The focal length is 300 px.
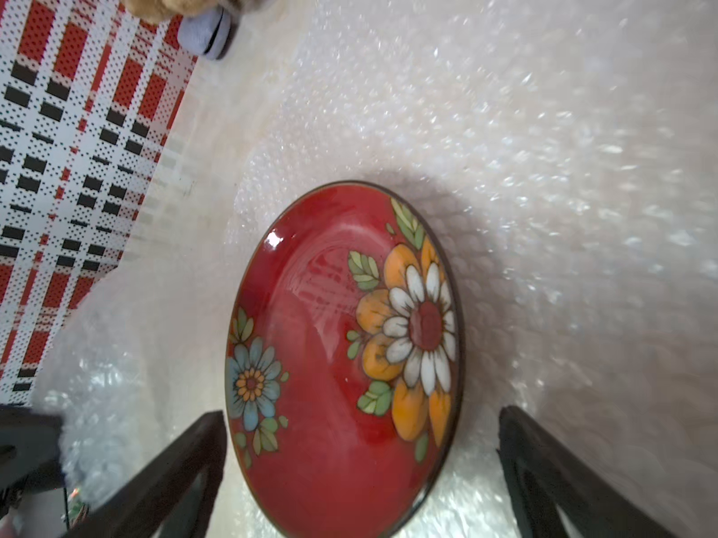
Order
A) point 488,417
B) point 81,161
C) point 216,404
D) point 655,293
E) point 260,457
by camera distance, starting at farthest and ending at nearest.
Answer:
point 81,161 → point 216,404 → point 260,457 → point 488,417 → point 655,293

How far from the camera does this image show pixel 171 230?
390mm

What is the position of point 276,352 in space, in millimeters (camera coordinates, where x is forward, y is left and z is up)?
(186, 51, -48)

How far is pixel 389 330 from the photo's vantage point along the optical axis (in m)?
0.141

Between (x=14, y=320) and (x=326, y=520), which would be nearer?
(x=326, y=520)

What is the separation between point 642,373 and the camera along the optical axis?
9.0 centimetres

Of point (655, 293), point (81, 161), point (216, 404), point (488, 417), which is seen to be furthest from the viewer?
point (81, 161)

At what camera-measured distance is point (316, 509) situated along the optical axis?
134 mm

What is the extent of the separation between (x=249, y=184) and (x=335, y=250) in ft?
0.491

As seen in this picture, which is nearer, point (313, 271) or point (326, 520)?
point (326, 520)

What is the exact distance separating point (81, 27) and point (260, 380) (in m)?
0.562

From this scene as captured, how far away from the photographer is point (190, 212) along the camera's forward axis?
0.358 meters

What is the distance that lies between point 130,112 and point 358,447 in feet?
2.002

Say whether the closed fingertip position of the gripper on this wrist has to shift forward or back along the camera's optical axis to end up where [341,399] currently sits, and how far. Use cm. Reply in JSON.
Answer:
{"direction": "forward", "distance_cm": 5.4}

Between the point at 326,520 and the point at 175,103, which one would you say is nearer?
the point at 326,520

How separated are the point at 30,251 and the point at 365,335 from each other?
63.9 cm

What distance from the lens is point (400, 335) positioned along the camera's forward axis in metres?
0.135

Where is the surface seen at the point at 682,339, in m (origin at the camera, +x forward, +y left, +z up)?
(0.086, -0.091, -0.018)

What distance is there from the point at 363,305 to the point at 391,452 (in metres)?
0.062

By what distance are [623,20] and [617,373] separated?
0.118m

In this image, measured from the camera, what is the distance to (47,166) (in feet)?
1.501

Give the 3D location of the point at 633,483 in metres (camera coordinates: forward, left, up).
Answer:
(0.087, -0.078, -0.057)

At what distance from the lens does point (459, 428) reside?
119 mm

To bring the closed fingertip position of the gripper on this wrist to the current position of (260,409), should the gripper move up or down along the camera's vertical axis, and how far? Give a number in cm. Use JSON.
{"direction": "down", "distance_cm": 2.7}

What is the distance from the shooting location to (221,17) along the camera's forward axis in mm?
373

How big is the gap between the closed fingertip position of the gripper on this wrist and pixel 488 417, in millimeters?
52

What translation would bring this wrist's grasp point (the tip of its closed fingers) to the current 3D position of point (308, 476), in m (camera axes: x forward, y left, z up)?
(0.050, 0.024, -0.044)
